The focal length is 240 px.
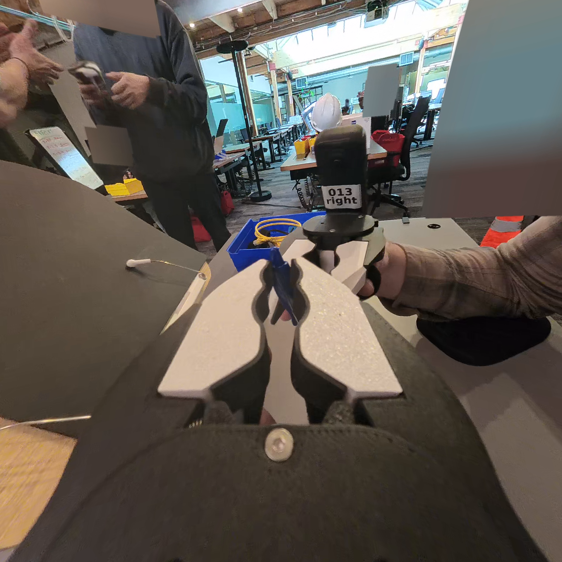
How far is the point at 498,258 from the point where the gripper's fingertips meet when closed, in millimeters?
360

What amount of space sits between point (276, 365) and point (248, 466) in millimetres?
380

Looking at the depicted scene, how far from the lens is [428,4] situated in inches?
179.17

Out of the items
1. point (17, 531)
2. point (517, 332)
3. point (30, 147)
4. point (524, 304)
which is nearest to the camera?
point (17, 531)

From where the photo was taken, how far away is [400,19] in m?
4.79

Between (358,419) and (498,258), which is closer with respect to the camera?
(358,419)

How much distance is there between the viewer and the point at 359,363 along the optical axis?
0.231 feet

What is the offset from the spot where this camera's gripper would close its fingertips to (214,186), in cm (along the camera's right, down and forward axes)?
(-40.5, -57.1, 130.1)

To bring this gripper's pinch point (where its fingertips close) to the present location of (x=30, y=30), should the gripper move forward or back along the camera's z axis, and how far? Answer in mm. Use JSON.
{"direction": "forward", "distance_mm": 552}

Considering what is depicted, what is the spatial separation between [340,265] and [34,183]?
0.41 metres

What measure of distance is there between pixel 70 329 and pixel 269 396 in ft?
0.88

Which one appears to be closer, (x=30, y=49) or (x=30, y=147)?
(x=30, y=49)

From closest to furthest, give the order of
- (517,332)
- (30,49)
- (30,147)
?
(517,332), (30,49), (30,147)

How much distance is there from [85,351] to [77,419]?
0.184ft

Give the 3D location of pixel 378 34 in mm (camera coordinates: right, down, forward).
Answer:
(2060, -5210, 4975)

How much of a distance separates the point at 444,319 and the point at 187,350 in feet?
1.33

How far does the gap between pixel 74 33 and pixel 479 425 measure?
1691 millimetres

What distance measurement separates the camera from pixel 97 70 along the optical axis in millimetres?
798

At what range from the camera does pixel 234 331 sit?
0.264ft

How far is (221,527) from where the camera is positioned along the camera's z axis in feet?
0.13

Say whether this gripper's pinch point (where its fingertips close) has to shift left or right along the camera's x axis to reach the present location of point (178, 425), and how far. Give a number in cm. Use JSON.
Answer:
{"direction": "left", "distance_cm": 2.5}

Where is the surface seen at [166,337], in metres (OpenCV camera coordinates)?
(-0.038, 0.019, 0.079)

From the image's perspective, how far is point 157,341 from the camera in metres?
0.08

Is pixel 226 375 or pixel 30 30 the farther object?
pixel 30 30

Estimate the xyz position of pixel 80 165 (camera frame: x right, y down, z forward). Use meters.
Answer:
(-1.135, -0.654, 1.336)

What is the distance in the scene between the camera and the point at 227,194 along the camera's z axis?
354.7 cm

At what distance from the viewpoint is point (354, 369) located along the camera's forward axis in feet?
0.22
